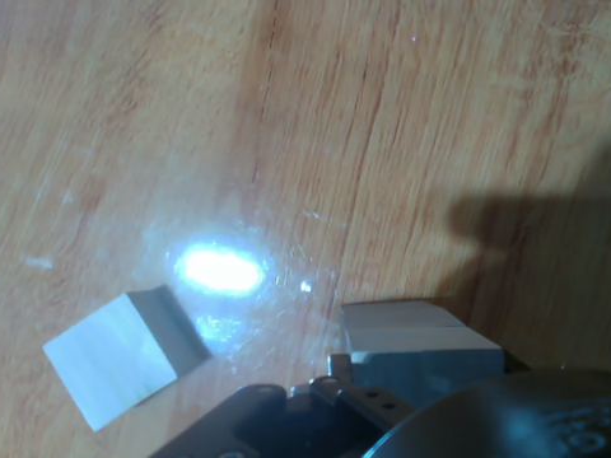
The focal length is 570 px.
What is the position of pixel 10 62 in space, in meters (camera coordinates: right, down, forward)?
(-0.174, -0.098, 0.347)

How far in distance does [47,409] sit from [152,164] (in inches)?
6.03

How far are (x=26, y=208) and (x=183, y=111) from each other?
108 millimetres

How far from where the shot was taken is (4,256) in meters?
0.342

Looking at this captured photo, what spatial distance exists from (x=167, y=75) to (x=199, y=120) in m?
0.032

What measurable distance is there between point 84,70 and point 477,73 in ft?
0.761

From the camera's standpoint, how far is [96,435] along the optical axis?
33.5cm

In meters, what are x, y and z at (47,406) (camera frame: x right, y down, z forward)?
(-0.148, 0.102, 0.337)

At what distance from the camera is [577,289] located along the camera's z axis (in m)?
0.332

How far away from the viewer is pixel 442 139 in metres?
0.337

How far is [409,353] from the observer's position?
0.611ft

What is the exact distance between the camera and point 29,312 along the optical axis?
13.38 inches

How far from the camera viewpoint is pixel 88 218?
34.2 centimetres

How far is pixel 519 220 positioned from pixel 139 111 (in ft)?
0.763

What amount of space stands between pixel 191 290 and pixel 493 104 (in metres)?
0.208

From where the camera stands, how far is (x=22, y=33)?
348 mm

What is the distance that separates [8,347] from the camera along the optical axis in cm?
33.9

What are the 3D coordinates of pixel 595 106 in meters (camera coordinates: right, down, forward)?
(0.170, -0.072, 0.335)
